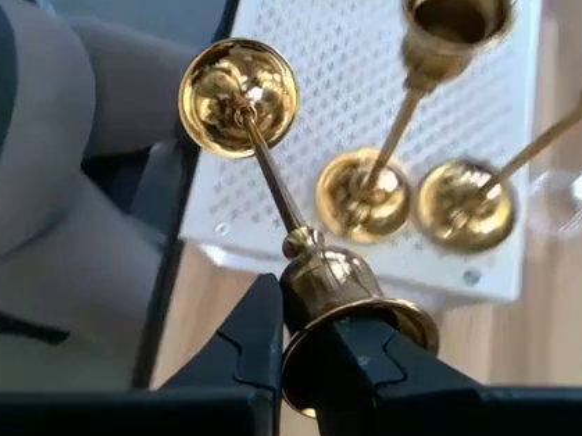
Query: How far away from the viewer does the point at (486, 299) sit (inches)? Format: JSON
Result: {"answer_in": 12.3}
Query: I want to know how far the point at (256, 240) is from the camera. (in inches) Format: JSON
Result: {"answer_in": 12.5}
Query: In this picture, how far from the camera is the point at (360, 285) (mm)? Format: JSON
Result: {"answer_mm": 92}
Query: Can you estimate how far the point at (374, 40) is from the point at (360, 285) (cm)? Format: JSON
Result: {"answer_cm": 30.8}
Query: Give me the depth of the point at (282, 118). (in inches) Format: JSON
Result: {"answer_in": 6.4}
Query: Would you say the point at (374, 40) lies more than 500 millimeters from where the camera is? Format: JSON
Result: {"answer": false}
